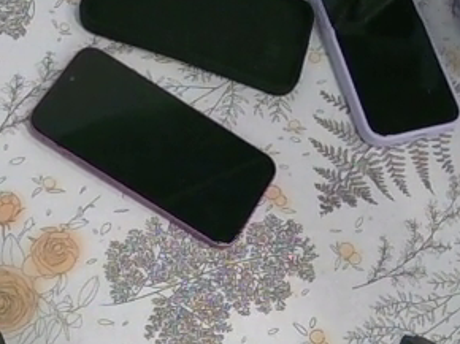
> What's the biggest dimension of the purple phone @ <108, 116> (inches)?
Around 5.7 in
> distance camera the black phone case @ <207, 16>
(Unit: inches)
Around 18.0 in
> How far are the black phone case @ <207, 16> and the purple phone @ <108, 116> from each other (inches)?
Around 4.1 in
